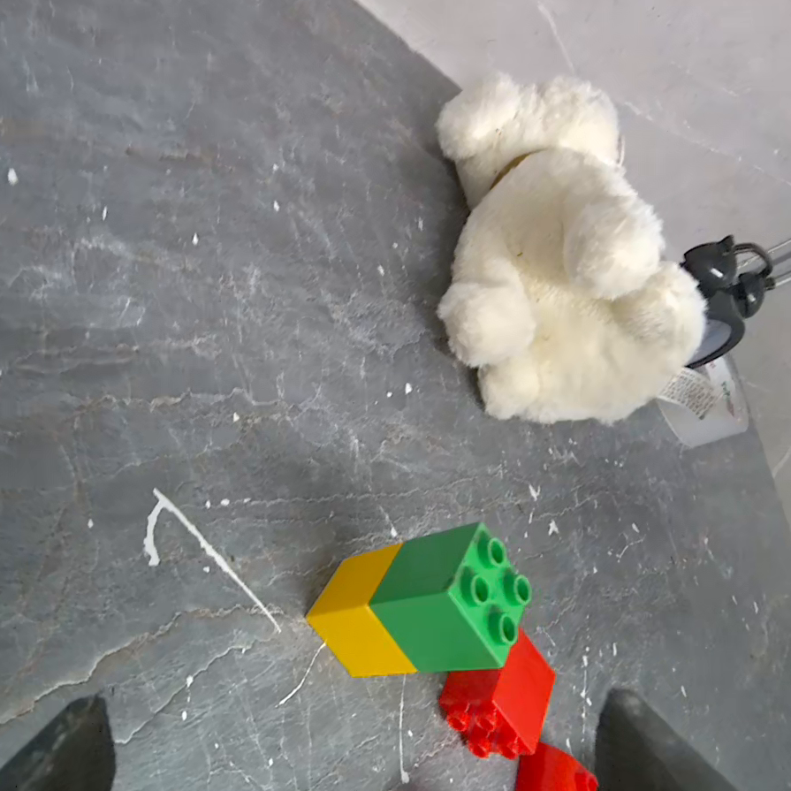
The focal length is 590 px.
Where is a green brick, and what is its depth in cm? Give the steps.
Location: (452, 597)
Edges: (398, 643), (510, 564)
Apparent span = √((510 − 398)² + (643 − 564)²) = 137 px
Physical span ≈ 4.7 cm
Depth = focal length × physical span ÷ apparent span = 590 × 4.7 ÷ 137 = 20.2 cm
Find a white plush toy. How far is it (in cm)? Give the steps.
Location: (570, 310)
Edges: (468, 89), (621, 418)
Apparent span = √((621 − 468)² + (418 − 89)²) = 363 px
Physical span ≈ 22.5 cm
Depth = focal length × physical span ÷ apparent span = 590 × 22.5 ÷ 363 = 36.6 cm
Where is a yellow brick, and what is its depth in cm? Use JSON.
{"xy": [346, 624], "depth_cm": 22.6}
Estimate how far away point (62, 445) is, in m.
0.201
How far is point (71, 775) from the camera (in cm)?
8.4
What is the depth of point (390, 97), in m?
0.426
